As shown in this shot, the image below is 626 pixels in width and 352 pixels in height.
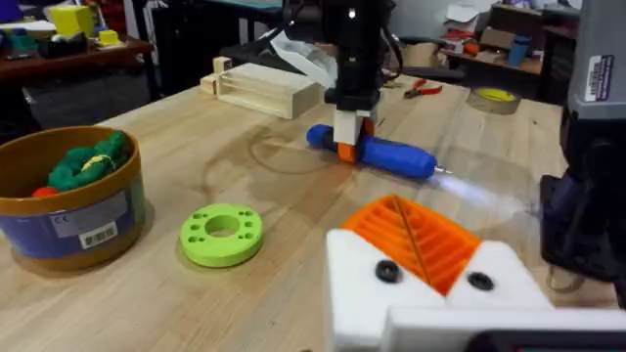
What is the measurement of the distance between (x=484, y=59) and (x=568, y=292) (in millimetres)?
1842

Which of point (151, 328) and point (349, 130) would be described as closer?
point (151, 328)

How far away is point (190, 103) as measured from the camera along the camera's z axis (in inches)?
28.51

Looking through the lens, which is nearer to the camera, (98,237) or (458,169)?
(98,237)

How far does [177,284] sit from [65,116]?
2.829 metres

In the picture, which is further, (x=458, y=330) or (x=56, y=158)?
(x=56, y=158)

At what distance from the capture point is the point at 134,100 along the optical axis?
9.525ft

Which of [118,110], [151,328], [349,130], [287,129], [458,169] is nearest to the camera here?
[151,328]

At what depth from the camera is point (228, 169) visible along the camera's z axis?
52.0 cm

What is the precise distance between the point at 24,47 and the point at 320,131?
4.513ft

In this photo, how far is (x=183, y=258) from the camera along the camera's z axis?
373 mm

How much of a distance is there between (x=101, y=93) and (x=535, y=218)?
333.8 centimetres

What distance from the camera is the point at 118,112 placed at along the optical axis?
2689 mm

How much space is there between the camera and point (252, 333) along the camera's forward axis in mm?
306

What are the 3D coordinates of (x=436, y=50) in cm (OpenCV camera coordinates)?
(55.5, -56.7, 156.0)

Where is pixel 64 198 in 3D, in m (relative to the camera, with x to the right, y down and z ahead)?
(-0.204, 0.016, 0.296)

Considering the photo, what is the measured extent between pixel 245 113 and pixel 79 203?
420 millimetres

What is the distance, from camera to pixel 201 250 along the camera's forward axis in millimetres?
356

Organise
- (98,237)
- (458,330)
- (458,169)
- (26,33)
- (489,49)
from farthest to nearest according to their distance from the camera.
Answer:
1. (489,49)
2. (26,33)
3. (458,169)
4. (98,237)
5. (458,330)

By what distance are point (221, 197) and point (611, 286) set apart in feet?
1.481

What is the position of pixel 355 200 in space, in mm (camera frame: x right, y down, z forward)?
(61, 28, 474)

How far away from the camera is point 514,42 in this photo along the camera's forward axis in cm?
184.6

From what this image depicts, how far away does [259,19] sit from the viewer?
1.735 metres
